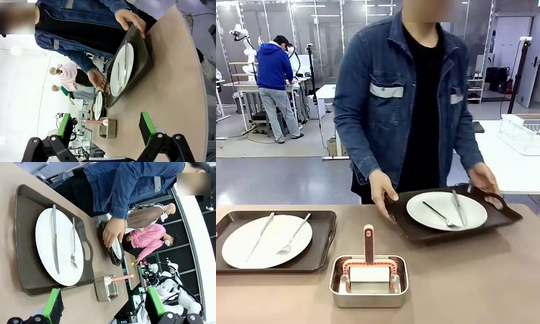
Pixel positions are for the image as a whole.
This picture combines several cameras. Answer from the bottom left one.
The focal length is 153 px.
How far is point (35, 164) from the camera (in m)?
1.724
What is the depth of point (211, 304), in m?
3.388
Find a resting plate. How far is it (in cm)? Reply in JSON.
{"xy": [59, 246], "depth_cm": 47.0}
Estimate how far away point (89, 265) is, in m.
0.658
